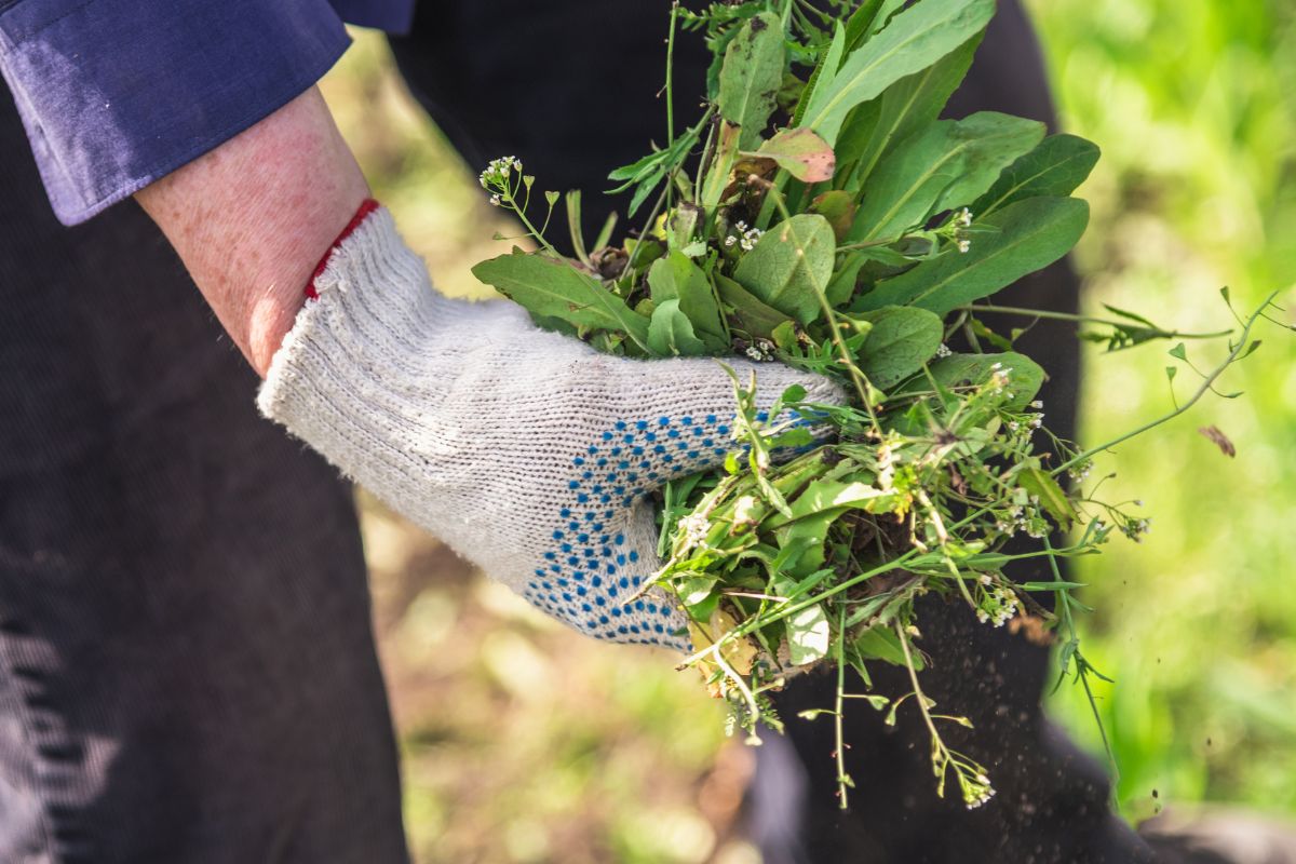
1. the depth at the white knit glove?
about 0.624 m
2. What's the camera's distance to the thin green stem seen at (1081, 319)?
about 0.598 m
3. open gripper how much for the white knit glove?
about 0.082 m
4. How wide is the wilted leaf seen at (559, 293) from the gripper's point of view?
about 0.019 m
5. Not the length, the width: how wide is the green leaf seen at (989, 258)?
about 0.023 m
